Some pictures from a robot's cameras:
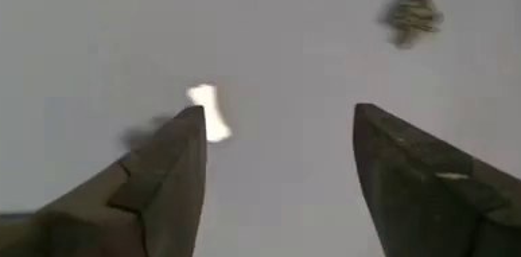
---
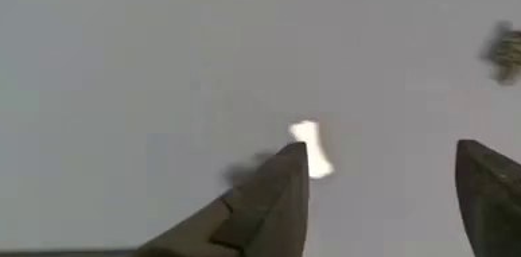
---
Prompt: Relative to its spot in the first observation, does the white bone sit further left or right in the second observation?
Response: right

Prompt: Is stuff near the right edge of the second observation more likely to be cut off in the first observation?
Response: no

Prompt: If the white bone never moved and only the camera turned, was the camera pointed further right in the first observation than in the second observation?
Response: yes

